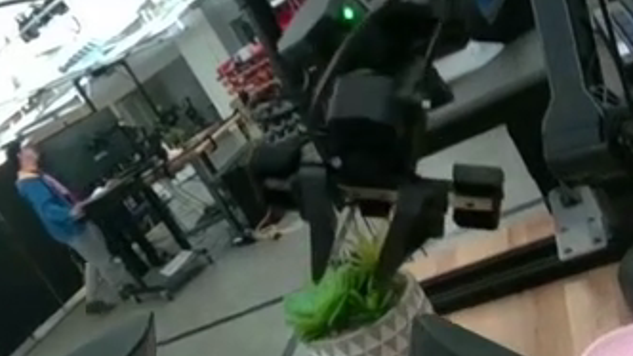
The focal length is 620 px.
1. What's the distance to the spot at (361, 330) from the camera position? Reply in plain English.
Depth: 58.5 cm.
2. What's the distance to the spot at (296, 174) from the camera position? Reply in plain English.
Depth: 47.6 cm.
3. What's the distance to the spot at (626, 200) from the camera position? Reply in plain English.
Depth: 69.3 cm.
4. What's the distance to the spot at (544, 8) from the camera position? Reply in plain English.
Depth: 66.0 cm.
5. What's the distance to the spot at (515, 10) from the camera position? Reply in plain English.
Depth: 126.7 cm.
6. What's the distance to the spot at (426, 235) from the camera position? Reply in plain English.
Depth: 45.7 cm.
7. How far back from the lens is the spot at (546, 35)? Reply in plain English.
Roughly 66.1 cm from the viewpoint.
